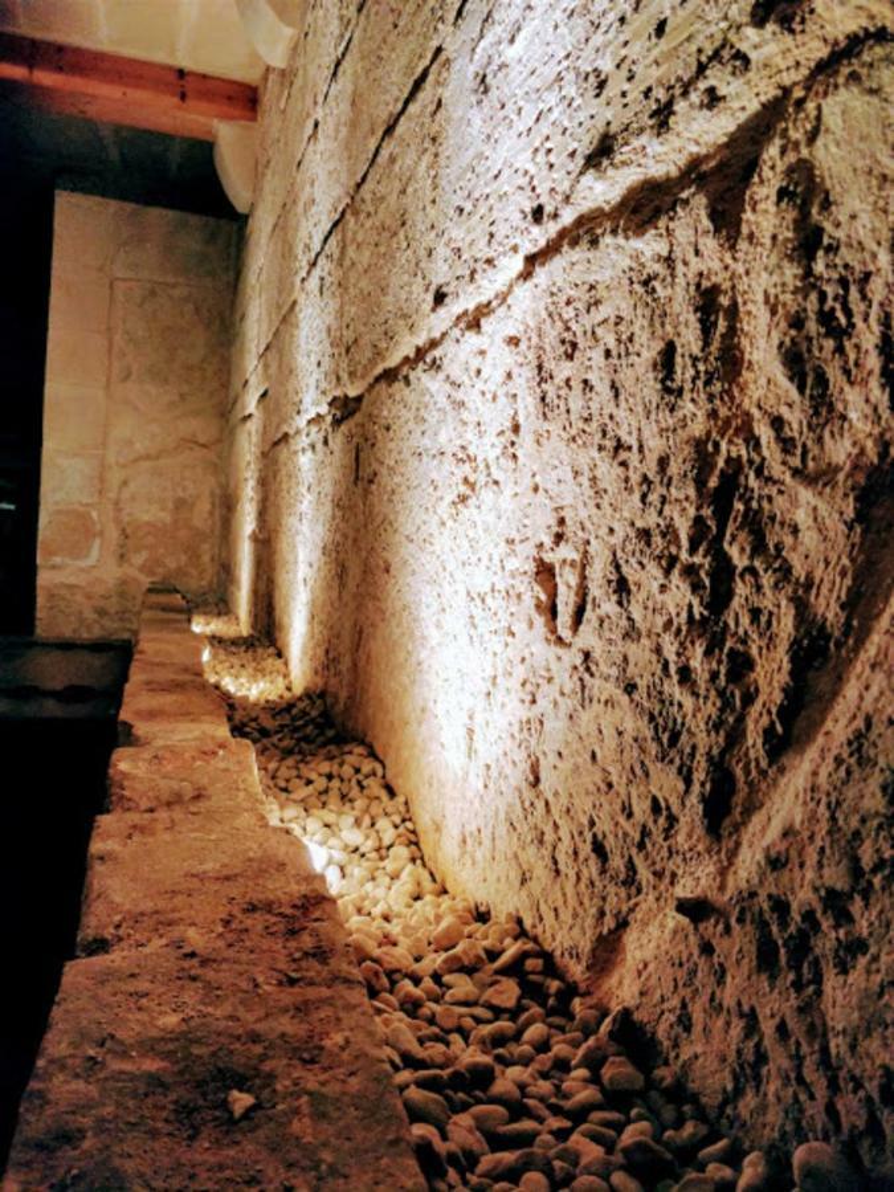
> What depth would a depth sensor at the camera report for the large stone block at 198,878 in cm?
approximately 103.6 centimeters
